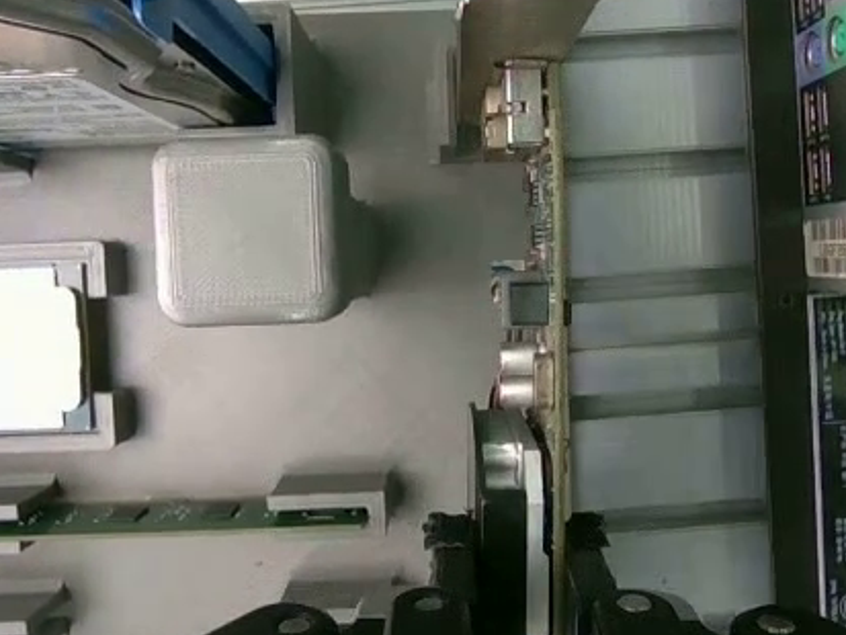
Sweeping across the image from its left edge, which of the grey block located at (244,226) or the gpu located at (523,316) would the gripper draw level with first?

the grey block

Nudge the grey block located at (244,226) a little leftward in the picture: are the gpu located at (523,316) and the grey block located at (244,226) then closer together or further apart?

further apart

